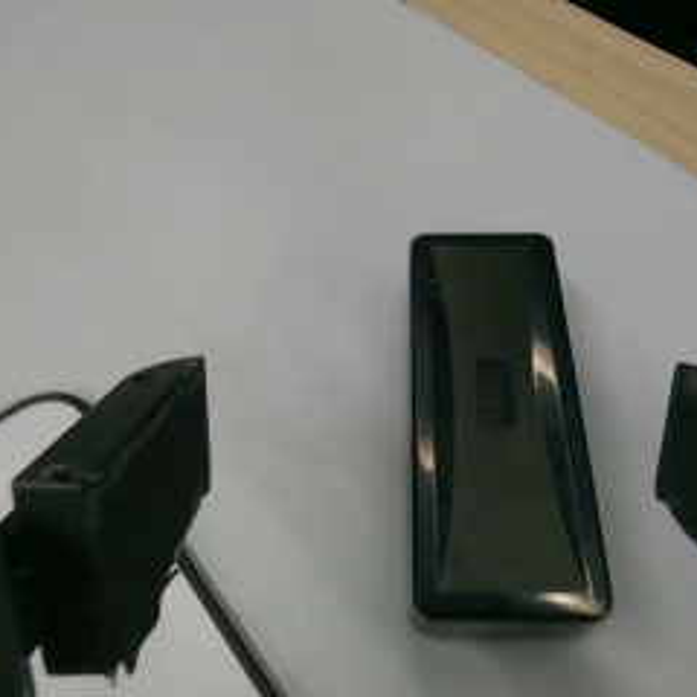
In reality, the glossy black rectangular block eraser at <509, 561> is 47mm wide.
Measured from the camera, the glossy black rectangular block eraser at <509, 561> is 159mm away.
